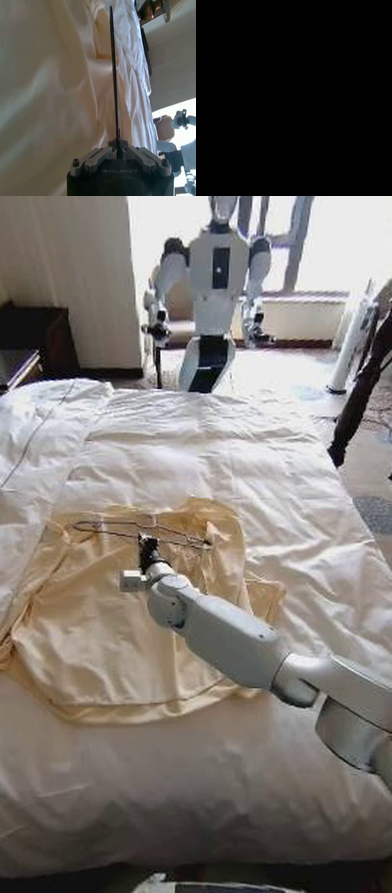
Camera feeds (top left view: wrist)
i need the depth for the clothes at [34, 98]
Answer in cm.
16.4 cm

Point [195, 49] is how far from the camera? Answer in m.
2.714 m

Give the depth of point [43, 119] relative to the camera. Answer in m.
0.170 m

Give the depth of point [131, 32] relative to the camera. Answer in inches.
28.1 in

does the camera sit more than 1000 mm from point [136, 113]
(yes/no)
No

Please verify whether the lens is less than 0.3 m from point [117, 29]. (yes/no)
No

